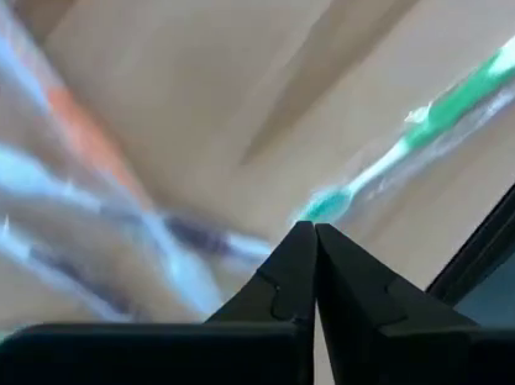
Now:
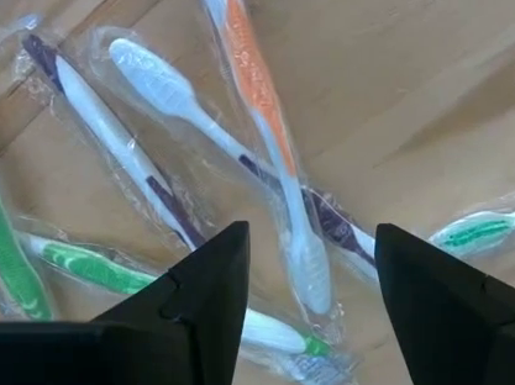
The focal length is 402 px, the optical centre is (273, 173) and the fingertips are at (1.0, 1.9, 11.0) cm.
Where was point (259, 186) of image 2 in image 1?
[126, 227]
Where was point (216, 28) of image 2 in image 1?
[45, 111]
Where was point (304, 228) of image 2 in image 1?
[176, 250]
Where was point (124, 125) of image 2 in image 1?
out of view
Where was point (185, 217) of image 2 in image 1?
[76, 273]
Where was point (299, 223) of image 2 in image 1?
[171, 249]
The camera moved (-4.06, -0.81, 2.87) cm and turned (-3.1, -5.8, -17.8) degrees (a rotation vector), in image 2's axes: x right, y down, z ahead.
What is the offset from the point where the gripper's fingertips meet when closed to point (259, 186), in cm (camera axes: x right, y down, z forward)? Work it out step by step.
Match in image 1: (126, 227)
Lens distortion: small
Corrected for the turn = (126, 227) rotated by (3.1, 5.8, 17.8) degrees = (165, 164)
Disparity in x = 165 - 259 = -94 px
Pixels from centre = 165 - 273 = -108 px
Depth = (focal length · move right - pixels from centre · move ahead) / disparity = (402 · (-4.06) - (-108) · 2.87) / (-94) = (-1632.12 - (-309.96)) / (-94) = -1322.16 / (-94) = 14.1 cm
Right of the camera = (x - centre x) · depth / focal length = (259 - 273) · 14.1 / 402 = -0.5 cm
Down from the camera = (y - centre y) · depth / focal length = (186 - 173) · 14.1 / 402 = 0.5 cm
Offset = (right, down, depth) - fingertips = (-0.5, 0.5, 14.1) - (1.0, 1.9, 11.0) = (-1.5, -1.4, 3.1) cm
If I closed now, would that point be between the fingertips? no
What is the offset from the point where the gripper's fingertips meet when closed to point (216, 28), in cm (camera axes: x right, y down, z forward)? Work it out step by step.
Match in image 1: (45, 111)
Lens distortion: small
Corrected for the turn = (45, 111) rotated by (3.1, 5.8, 17.8) degrees = (124, 34)
Disparity in x = 124 - 216 = -92 px
Pixels from centre = 124 - 273 = -149 px
Depth = (focal length · move right - pixels from centre · move ahead) / disparity = (402 · (-4.06) - (-149) · 2.87) / (-92) = (-1632.12 - (-427.63)) / (-92) = -1204.49 / (-92) = 13.1 cm
Right of the camera = (x - centre x) · depth / focal length = (216 - 273) · 13.1 / 402 = -1.9 cm
Down from the camera = (y - centre y) · depth / focal length = (28 - 173) · 13.1 / 402 = -4.7 cm
Offset = (right, down, depth) - fingertips = (-1.9, -4.7, 13.1) - (1.0, 1.9, 11.0) = (-2.9, -6.6, 2.1) cm
If I closed now, would that point be between the fingertips? no
